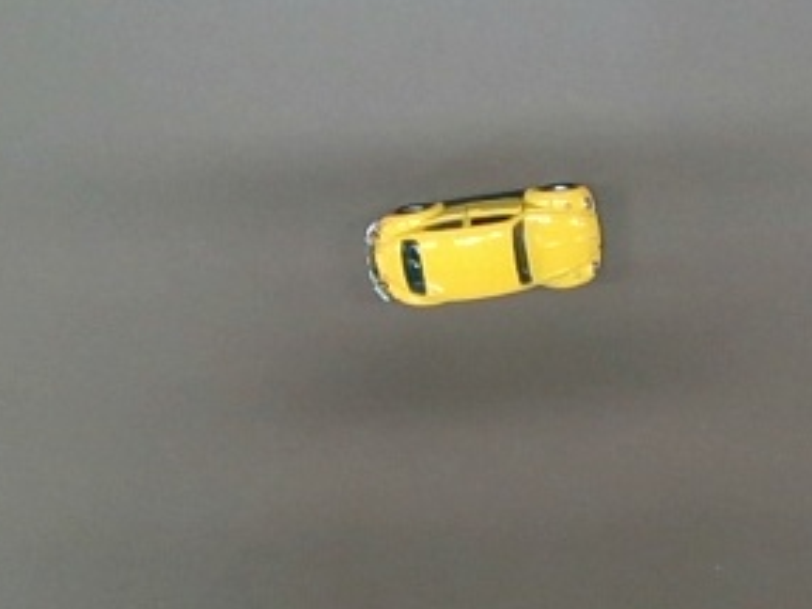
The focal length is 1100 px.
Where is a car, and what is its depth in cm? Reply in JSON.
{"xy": [489, 246], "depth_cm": 49.3}
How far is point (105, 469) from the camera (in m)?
0.56
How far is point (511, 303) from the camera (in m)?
0.54
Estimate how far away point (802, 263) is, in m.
0.53
